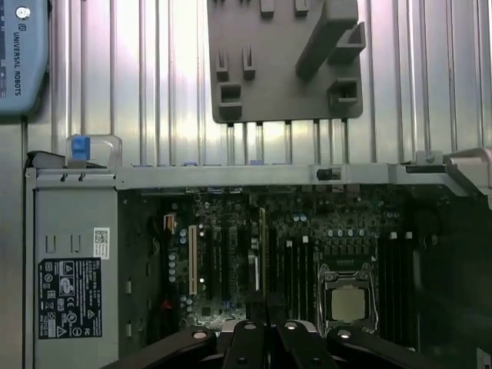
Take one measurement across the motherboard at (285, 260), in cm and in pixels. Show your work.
True size ≈ 27.3 cm
Opposite edges: (167, 262), (377, 259)
Size in the image = √((377 - 167)² + (262 - 259)²) = 210 px
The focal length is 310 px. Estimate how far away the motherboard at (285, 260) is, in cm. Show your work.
Depth = focal length · true size / size in the image = 310 · 27.3 / 210 = 40.3 cm
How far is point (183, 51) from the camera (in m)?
0.42
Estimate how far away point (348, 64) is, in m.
0.42
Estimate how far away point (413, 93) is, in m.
0.43
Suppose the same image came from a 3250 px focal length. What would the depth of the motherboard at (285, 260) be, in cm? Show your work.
Depth = focal length · true size / size in the image = 3250 · 27.3 / 210 = 422.5 cm
